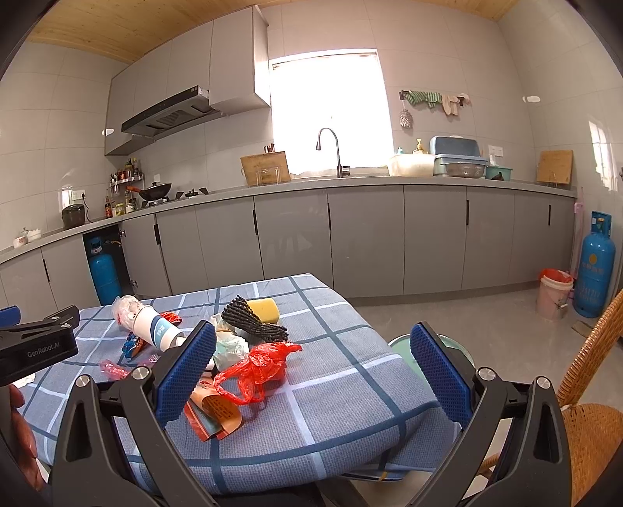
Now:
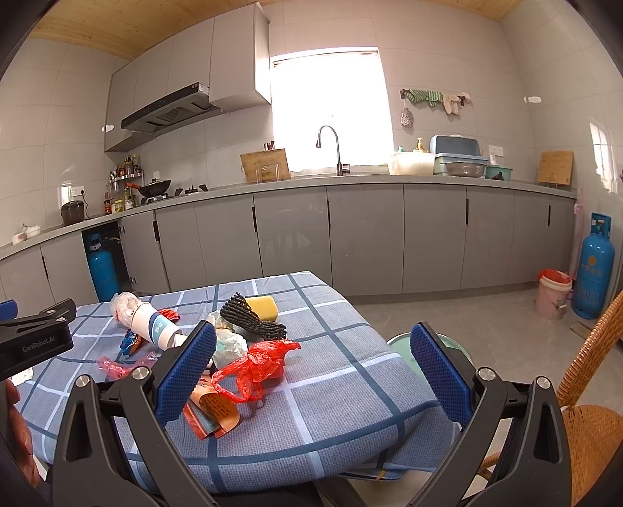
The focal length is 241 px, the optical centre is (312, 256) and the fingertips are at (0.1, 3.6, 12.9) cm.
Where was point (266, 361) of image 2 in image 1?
[267, 364]
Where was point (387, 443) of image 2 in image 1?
[389, 443]
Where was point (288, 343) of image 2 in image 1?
[290, 345]
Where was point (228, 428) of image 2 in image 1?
[230, 430]
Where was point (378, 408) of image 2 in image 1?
[380, 408]
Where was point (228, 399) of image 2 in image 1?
[230, 401]
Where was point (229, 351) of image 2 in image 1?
[231, 354]
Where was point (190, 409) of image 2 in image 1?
[193, 411]
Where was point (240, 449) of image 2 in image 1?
[243, 451]
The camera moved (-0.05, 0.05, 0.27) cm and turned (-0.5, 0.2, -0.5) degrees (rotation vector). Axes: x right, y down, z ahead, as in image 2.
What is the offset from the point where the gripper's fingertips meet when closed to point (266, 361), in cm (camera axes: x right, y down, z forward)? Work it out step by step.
In image 1: (267, 364)
Lens distortion: small
With the camera's turn undone = (267, 364) rotated by (0.5, -0.2, 0.5) degrees = (265, 361)
Parallax in x = 265 - 266 = -1 px, too small to triangulate
Estimated depth ≈ 28.6 cm
Right of the camera ≈ -5.9 cm
Down from the camera ≈ 13.6 cm
Offset = (right, down, depth) - fingertips = (-5.9, 13.6, 28.6) - (0.1, 3.6, 12.9) = (-6.0, 10.0, 15.7) cm
Is that point where the fingertips would close? no
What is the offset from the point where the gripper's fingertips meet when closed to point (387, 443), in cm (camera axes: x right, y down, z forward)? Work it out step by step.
In image 1: (389, 443)
Lens distortion: too large to triangulate
Estimated depth ≈ 20.0 cm
Right of the camera ≈ 8.5 cm
Down from the camera ≈ 21.0 cm
Offset = (right, down, depth) - fingertips = (8.5, 21.0, 20.0) - (0.1, 3.6, 12.9) = (8.4, 17.4, 7.1) cm
Is that point where the fingertips would close? no
